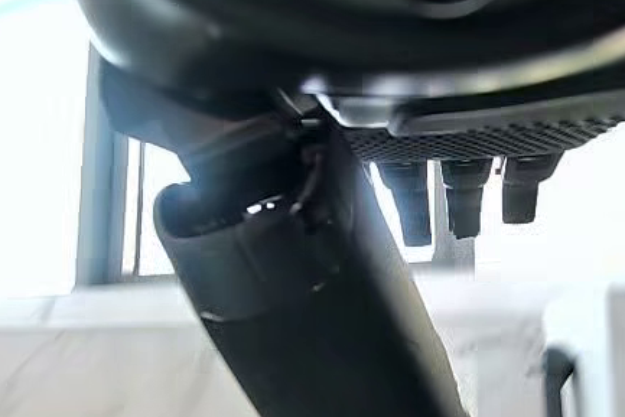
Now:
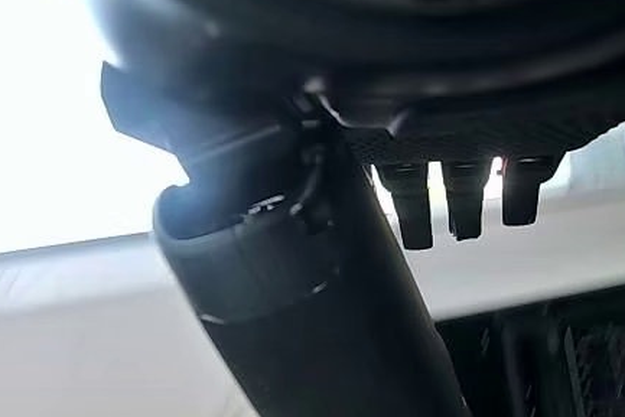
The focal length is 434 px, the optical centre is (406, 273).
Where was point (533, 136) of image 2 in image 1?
on the gripper
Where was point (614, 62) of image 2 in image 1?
on the gripper
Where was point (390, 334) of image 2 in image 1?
on the gripper
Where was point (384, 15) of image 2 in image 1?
on the gripper
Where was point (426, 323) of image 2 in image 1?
on the gripper
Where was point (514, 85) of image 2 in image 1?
on the gripper
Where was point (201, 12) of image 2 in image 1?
on the gripper
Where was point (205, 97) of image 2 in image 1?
on the gripper
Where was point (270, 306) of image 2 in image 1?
on the gripper
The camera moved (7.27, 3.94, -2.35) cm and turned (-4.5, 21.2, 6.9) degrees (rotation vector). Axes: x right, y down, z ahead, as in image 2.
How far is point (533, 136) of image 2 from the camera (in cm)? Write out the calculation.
Match in image 1: it moves with the camera, so can't triangulate
Depth ≈ 6.7 cm
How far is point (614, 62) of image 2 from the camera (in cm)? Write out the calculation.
Match in image 1: it moves with the camera, so can't triangulate
Depth ≈ 5.0 cm
